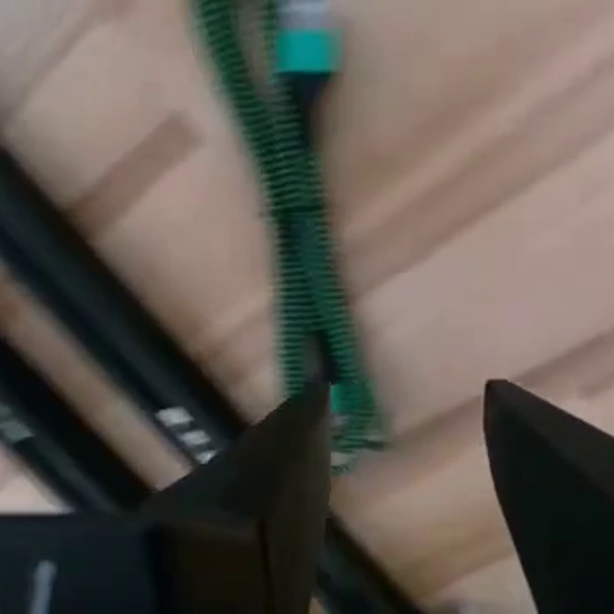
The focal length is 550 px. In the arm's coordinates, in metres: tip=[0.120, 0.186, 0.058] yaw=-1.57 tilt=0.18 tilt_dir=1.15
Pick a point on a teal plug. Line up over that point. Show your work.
Teal plug: at (307, 45)
Going straight down, the gripper lands at: (431, 314)
Error right in the picture: about -0.032 m
Error up in the picture: about 0.075 m
Picture right, in the arm's axes = (cos(yaw), sin(yaw)) = (cos(-1.57), sin(-1.57)) = (0.001, -1.000)
Picture up, in the arm's axes = (-sin(yaw), cos(yaw)) = (1.000, 0.001)
Move = error right * picture right + error up * picture up = -0.032 * (0.001, -1.000) + 0.075 * (1.000, 0.001) = (0.075, 0.032) m
Target = tip + move = (0.120, 0.186) + (0.075, 0.032) = (0.195, 0.218) m
Length of the move = sqrt(0.075^2 + 0.032^2) = 0.082 m
Lined up already (within 0.02 m)? 0.082 >= 0.02, so no
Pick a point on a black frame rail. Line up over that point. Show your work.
Black frame rail: at (57, 263)
Going straight down, the gripper lands at: (431, 314)
Error right in the picture: about -0.113 m
Error up in the picture: about 0.016 m
Picture right, in the arm's axes = (cos(yaw), sin(yaw)) = (cos(-1.57), sin(-1.57)) = (0.001, -1.000)
Picture up, in the arm's axes = (-sin(yaw), cos(yaw)) = (1.000, 0.001)
Move = error right * picture right + error up * picture up = -0.113 * (0.001, -1.000) + 0.016 * (1.000, 0.001) = (0.016, 0.113) m
Target = tip + move = (0.120, 0.186) + (0.016, 0.113) = (0.136, 0.299) m
Length of the move = sqrt(0.016^2 + 0.113^2) = 0.114 m
Lined up already (within 0.02 m)? 0.114 >= 0.02, so no
